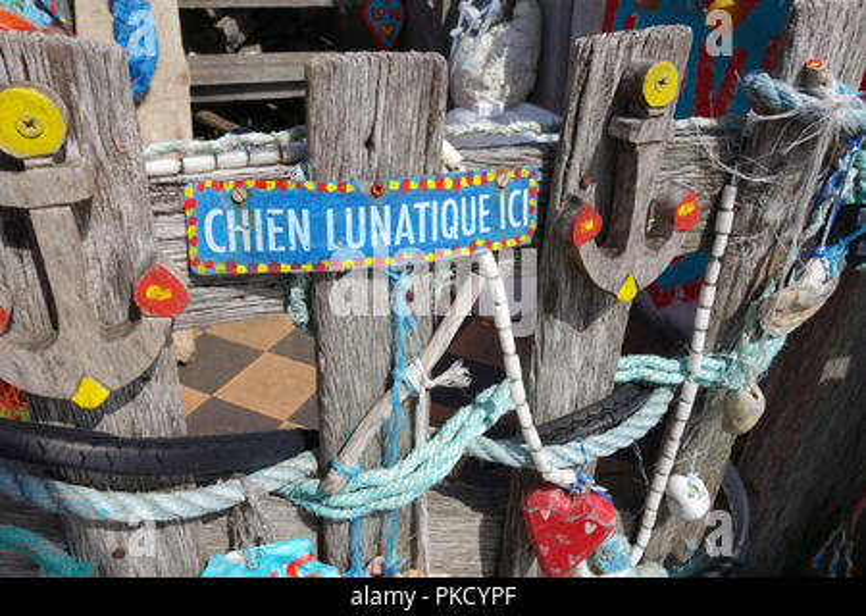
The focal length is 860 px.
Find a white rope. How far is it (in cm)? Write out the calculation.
Position in the image: (693, 370)
Edge pixels: (636, 563), (732, 185)
Apparent span = √((732 - 636)² + (563 - 185)²) = 390 px
Actual span ≈ 34.1 cm
Depth = focal length · actual span / apparent span = 860 · 34.1 / 390 = 75.2 cm
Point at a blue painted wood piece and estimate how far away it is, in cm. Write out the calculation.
Position in the image: (355, 222)
Edge pixels: (189, 233), (535, 210)
Apparent span = √((535 - 189)² + (233 - 210)²) = 347 px
Actual span ≈ 23.3 cm
Depth = focal length · actual span / apparent span = 860 · 23.3 / 347 = 57.7 cm
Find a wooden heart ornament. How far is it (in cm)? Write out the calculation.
Position in the image: (566, 526)
Edge pixels: (532, 539), (614, 509)
Apparent span = √((614 - 532)² + (539 - 509)²) = 87 px
Actual span ≈ 7.5 cm
Depth = focal length · actual span / apparent span = 860 · 7.5 / 87 = 74.1 cm
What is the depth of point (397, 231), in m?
0.587
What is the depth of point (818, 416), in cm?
89.7
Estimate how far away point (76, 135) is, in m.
0.520
